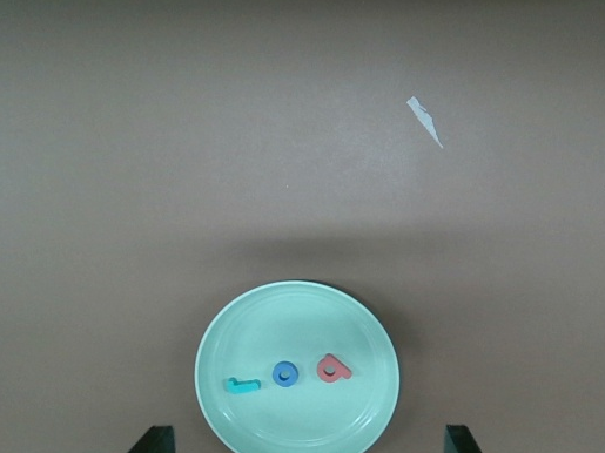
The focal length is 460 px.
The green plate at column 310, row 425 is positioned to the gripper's left.
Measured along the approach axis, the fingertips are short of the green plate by 29.7 cm.
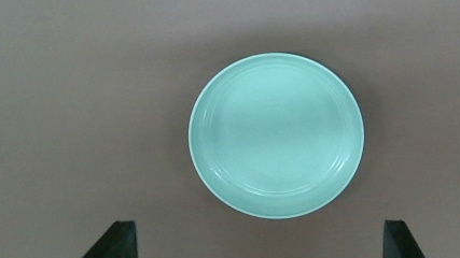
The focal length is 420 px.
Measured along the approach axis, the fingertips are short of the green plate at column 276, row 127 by 32.7 cm.
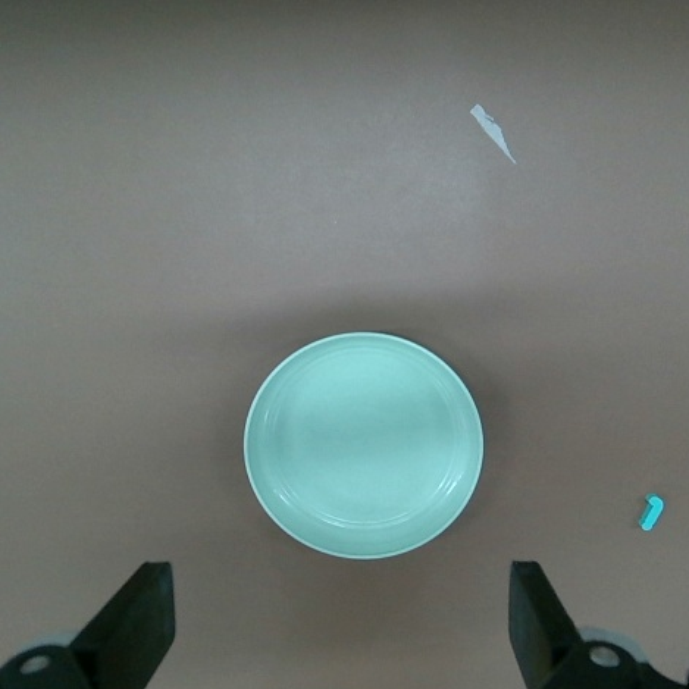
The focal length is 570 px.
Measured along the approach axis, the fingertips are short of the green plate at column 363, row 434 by 32.7 cm.
